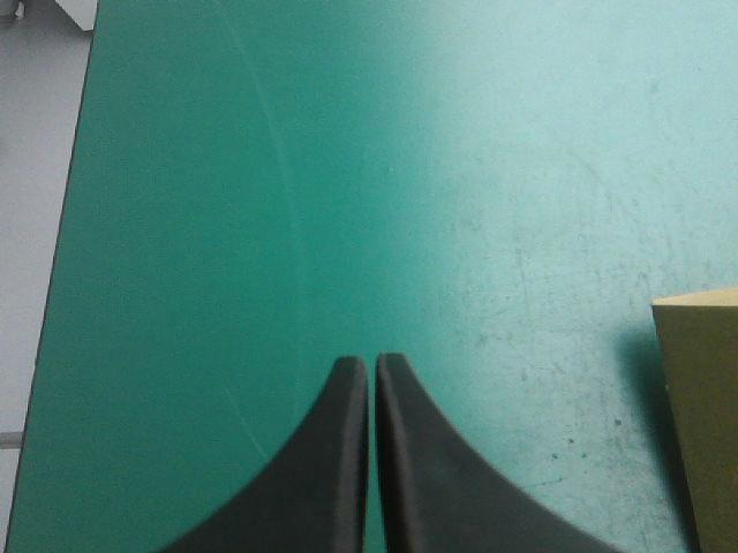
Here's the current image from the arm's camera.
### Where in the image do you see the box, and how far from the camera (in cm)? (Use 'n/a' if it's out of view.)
x=703, y=403, 30cm

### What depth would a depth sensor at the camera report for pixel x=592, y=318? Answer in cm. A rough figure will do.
About 36cm

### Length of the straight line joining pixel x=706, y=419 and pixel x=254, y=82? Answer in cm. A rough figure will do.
About 38cm

